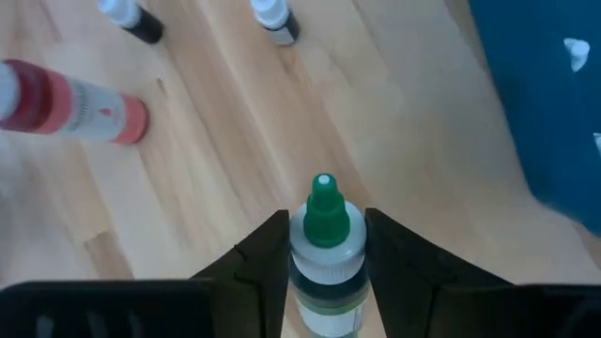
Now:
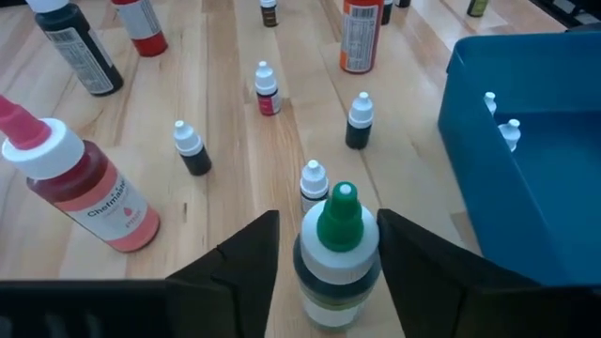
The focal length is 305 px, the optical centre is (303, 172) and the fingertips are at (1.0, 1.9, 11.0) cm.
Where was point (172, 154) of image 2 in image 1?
[117, 28]
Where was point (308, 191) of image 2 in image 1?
[266, 22]
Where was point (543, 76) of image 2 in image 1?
out of view
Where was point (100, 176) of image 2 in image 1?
[52, 93]
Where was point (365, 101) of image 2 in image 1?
out of view
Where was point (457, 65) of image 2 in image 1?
out of view
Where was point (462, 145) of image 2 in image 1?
out of view
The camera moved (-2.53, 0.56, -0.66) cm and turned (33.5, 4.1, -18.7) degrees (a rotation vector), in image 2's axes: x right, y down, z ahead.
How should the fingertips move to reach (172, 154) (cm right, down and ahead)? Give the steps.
Match in image 1: (117, 28)
Lens distortion: small
With the camera's turn undone = (117, 28) rotated by (-33.5, -4.1, 18.7) degrees = (138, 162)
Disparity in x = 138 - 172 = -34 px
Pixels from centre = 138 - 303 = -165 px
Depth = (focal length * move right - pixels from centre * move ahead) / disparity = (305 * (-2.53) - (-165) * (-0.66)) / (-34) = (-771.65 - 108.9) / (-34) = -880.55 / (-34) = 25.9 cm
Right of the camera = (x - centre x) * depth / focal length = (172 - 303) * 25.9 / 305 = -11.1 cm
Down from the camera = (y - centre y) * depth / focal length = (154 - 172) * 25.9 / 305 = -1.5 cm
Offset = (right, down, depth) - fingertips = (-11.1, -1.5, 25.9) - (1.0, 1.9, 11.0) = (-12.1, -3.4, 14.9) cm
If I closed now, would that point be between the fingertips? no
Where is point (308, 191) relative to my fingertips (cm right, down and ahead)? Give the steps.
Match in image 1: (266, 22)
Lens distortion: small
With the camera's turn undone = (266, 22) rotated by (-33.5, -4.1, 18.7) degrees = (266, 201)
Disparity in x = 266 - 308 = -42 px
Pixels from centre = 266 - 303 = -37 px
Depth = (focal length * move right - pixels from centre * move ahead) / disparity = (305 * (-2.53) - (-37) * (-0.66)) / (-42) = (-771.65 - 24.42) / (-42) = -796.07 / (-42) = 19.0 cm
Right of the camera = (x - centre x) * depth / focal length = (308 - 303) * 19.0 / 305 = 0.3 cm
Down from the camera = (y - centre y) * depth / focal length = (191 - 172) * 19.0 / 305 = 1.2 cm
Offset = (right, down, depth) - fingertips = (0.3, 1.2, 19.0) - (1.0, 1.9, 11.0) = (-0.7, -0.7, 8.0) cm
If I closed now, would that point be between the fingertips? no
